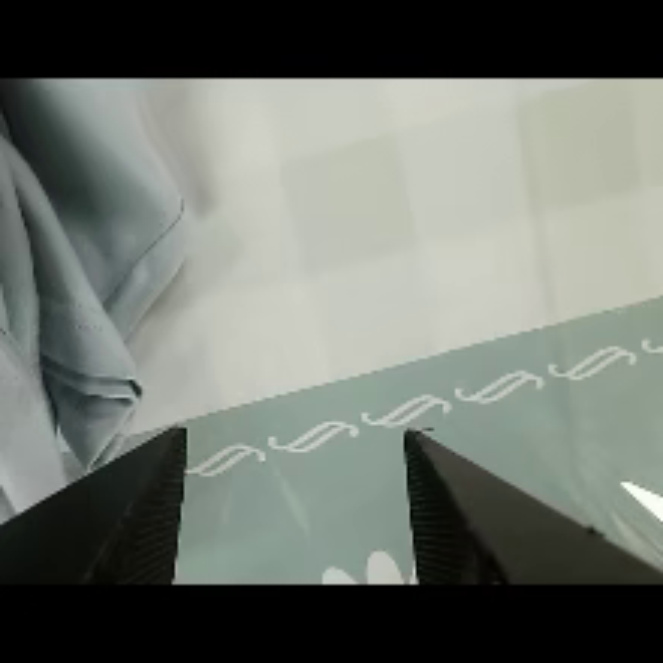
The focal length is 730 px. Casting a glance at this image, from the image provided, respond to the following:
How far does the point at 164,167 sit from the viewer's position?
226mm

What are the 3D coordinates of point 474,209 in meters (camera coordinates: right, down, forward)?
(0.048, -0.041, 0.246)

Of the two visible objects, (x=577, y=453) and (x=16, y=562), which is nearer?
(x=16, y=562)

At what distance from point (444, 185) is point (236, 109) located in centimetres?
7.2

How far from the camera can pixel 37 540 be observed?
0.077m

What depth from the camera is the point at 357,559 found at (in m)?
0.277

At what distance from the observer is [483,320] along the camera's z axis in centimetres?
25.7

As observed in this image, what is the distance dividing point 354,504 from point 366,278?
0.283ft

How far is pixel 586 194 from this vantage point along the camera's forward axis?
24.9 centimetres

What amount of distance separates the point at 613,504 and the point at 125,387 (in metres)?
0.190

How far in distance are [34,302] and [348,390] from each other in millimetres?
109

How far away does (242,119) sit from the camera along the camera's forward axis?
0.753 ft

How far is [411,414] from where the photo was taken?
0.864 ft

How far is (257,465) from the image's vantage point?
262 millimetres

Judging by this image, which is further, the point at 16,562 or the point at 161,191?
the point at 161,191

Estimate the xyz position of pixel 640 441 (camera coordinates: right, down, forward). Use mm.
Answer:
(117, 42, 278)

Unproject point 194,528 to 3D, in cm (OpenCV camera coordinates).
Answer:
(-5.1, 7.4, 26.7)

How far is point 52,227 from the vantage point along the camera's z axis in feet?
0.738

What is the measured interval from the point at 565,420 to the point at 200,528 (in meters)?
0.141

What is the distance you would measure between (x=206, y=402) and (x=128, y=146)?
0.090 m

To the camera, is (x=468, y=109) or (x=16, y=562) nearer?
(x=16, y=562)
